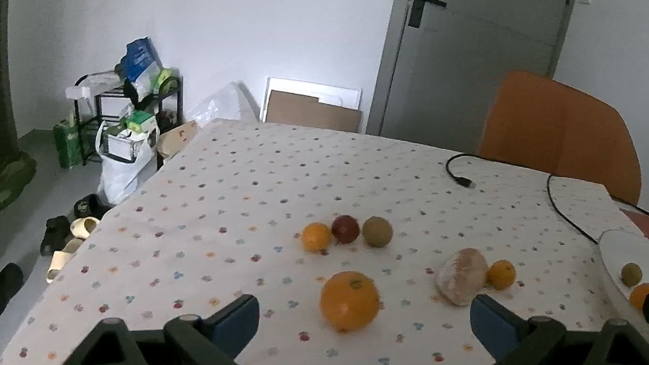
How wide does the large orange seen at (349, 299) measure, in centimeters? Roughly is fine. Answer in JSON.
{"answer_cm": 4}

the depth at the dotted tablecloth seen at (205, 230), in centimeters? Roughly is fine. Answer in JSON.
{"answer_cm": 29}

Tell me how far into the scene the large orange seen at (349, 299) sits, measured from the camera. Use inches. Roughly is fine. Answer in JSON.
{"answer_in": 9}

